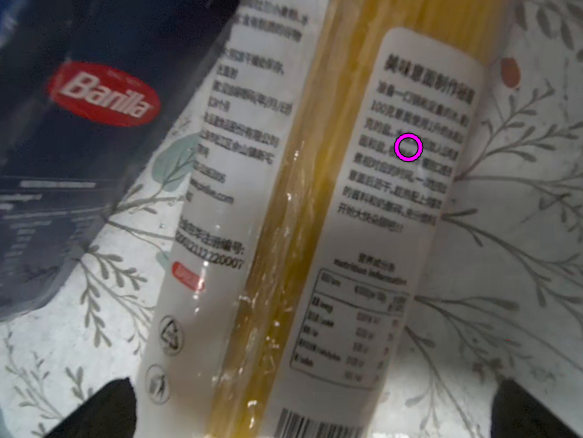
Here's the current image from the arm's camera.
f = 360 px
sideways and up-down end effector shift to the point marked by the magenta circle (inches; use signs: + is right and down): 1.0, -2.1
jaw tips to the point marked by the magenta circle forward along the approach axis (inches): 1.2
